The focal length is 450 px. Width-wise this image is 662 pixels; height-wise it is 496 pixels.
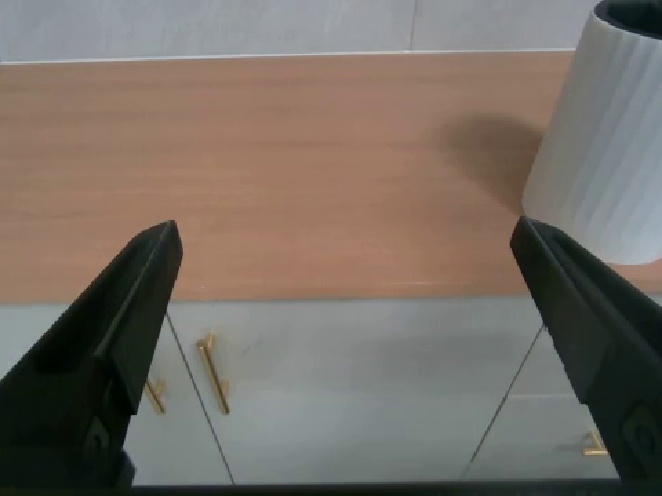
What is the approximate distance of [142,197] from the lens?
53.0 cm

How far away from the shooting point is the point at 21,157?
59.5 centimetres

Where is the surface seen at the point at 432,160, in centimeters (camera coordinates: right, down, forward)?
(13.5, -11.6, 60.0)

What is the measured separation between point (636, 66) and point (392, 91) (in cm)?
45.1

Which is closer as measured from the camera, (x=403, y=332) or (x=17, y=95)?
(x=403, y=332)

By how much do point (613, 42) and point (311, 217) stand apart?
1.035 ft

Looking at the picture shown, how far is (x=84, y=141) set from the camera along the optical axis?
62.8cm

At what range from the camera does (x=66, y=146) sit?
2.026 ft

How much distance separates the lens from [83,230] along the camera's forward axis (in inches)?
19.08

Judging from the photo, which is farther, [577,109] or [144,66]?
[144,66]

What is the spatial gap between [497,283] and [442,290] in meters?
0.054

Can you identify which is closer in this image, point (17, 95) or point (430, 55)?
point (17, 95)

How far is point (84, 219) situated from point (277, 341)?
0.259 meters

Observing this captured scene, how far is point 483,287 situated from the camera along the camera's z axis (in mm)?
439

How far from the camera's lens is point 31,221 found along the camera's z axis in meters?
0.496

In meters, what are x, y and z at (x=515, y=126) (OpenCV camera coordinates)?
(0.276, -0.183, 0.680)

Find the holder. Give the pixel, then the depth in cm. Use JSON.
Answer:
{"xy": [648, 124], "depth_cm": 36.7}

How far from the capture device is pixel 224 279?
1.425ft
